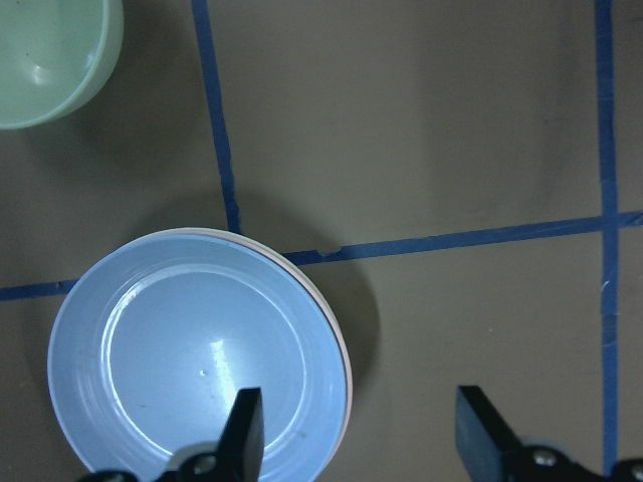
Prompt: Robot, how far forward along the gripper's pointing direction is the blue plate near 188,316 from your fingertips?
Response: Still 17.0 centimeters.

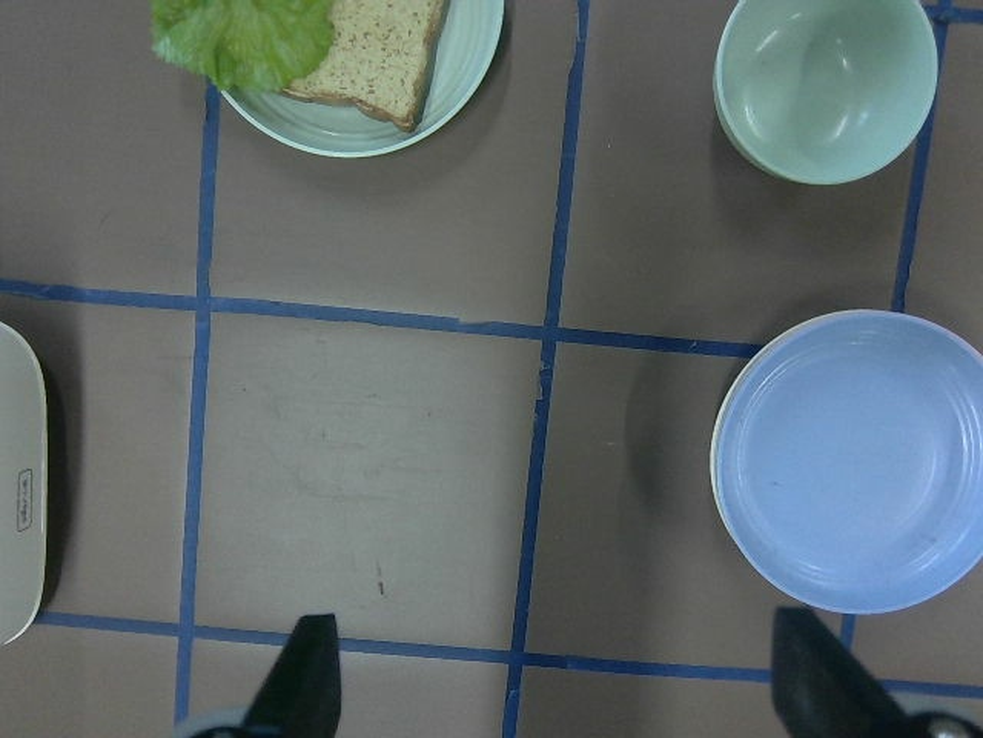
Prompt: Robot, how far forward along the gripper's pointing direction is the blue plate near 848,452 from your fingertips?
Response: Still 34.4 centimeters.

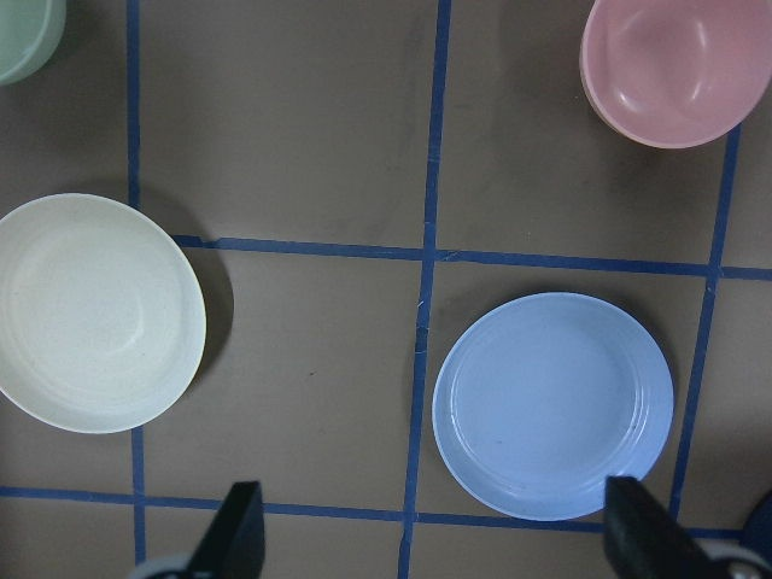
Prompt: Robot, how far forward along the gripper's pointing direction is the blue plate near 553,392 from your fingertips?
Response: Still 32.2 centimeters.

